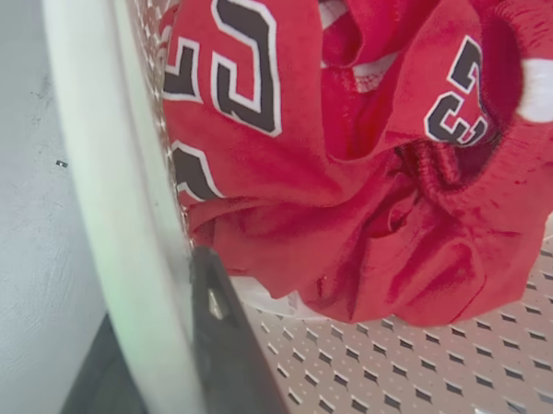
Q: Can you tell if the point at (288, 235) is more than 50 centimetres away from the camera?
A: nope
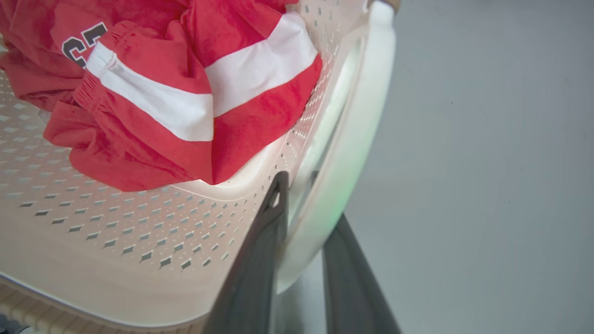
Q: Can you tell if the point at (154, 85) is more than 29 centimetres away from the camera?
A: nope
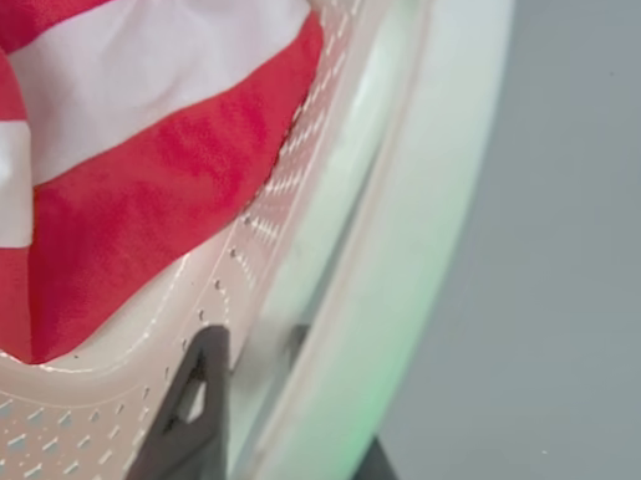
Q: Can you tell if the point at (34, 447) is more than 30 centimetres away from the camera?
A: nope
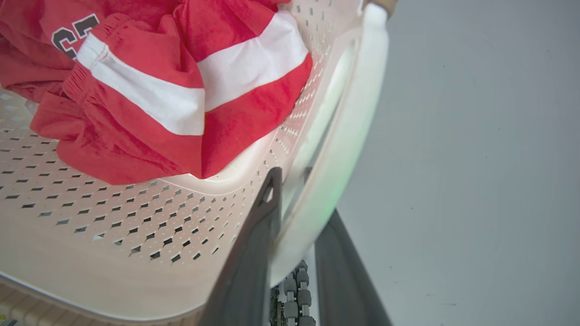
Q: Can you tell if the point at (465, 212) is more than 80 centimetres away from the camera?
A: nope
